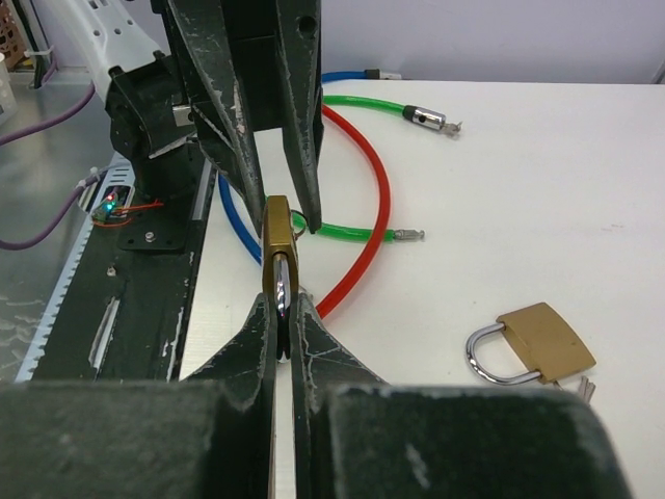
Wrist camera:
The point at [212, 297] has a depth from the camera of sixteen inches.
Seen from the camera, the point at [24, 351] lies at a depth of fourteen inches.
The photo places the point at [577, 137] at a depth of twenty-six inches.
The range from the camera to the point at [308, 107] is seven inches.
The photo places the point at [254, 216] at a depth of eight inches.
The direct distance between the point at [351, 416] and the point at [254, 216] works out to six inches.
